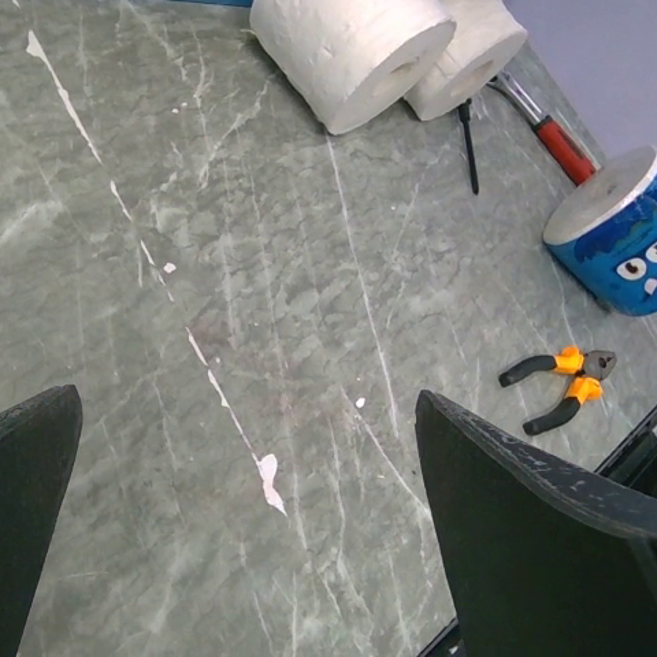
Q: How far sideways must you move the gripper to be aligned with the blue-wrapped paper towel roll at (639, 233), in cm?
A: Right by 29.9cm.
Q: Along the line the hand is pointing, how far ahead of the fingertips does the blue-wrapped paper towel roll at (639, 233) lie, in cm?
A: 27.9cm.
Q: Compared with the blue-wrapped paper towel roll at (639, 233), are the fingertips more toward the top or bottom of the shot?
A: Bottom.
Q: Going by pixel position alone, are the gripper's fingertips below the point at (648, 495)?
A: No.
